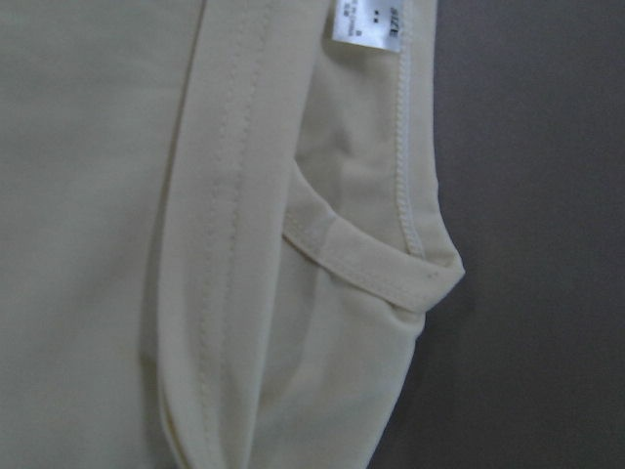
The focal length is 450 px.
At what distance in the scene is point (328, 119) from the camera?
0.152 m

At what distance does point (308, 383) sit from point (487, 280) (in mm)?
78

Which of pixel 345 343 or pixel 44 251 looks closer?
pixel 44 251

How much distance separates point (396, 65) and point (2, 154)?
0.415ft

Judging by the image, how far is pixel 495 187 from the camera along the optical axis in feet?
0.564

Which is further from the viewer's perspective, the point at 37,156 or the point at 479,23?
the point at 479,23

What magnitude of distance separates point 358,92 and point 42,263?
0.367 ft

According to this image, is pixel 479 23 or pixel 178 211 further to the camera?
pixel 479 23

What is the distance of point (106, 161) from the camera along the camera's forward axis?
0.433 ft

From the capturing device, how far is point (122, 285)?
13.3 centimetres

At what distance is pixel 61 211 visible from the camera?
12.9cm

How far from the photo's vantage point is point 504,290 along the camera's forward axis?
0.172 metres

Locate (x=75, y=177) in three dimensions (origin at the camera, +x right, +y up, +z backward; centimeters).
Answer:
(-6.9, 1.6, -13.0)

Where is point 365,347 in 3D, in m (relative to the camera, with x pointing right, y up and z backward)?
(0.017, -0.038, -0.150)

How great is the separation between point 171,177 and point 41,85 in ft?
0.142

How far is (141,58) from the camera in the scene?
5.25 inches

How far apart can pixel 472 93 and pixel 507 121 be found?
18 millimetres

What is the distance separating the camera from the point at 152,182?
0.135 meters

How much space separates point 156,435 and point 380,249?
0.091 m

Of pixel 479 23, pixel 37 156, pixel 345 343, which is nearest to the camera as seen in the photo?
pixel 37 156

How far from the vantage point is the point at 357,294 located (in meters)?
0.151

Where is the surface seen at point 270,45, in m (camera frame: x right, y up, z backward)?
(-0.013, 0.058, -0.140)

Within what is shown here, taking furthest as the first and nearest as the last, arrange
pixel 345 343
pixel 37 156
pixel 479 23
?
pixel 479 23, pixel 345 343, pixel 37 156
